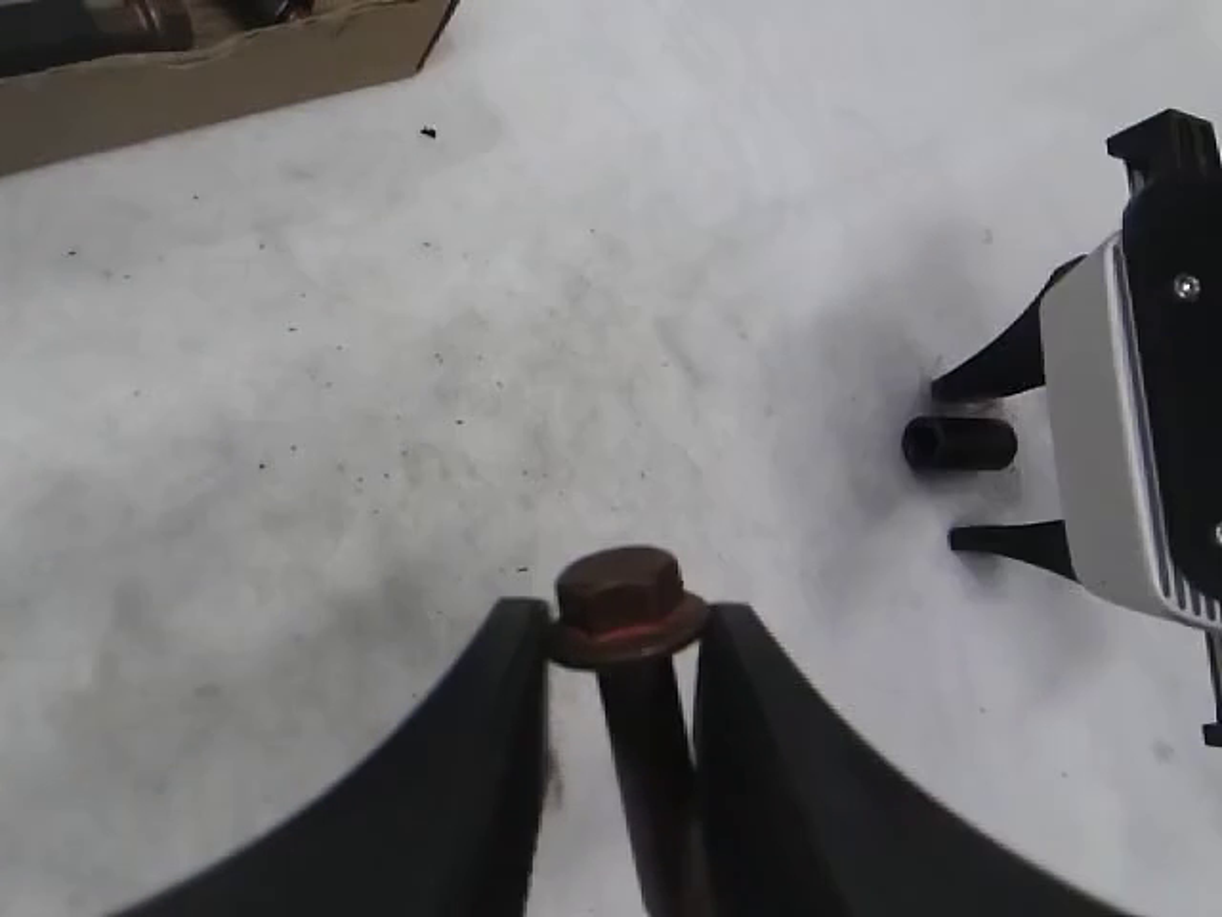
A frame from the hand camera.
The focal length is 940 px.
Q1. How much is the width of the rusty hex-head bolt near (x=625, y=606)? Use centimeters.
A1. Roughly 1.6 centimeters.

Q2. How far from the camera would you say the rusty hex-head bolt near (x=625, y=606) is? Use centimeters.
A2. That's 10.8 centimeters.

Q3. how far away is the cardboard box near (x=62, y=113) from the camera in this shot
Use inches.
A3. The camera is 7.6 inches from the cardboard box near (x=62, y=113).

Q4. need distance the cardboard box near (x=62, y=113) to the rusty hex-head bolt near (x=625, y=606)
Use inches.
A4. It comes to 6.4 inches.

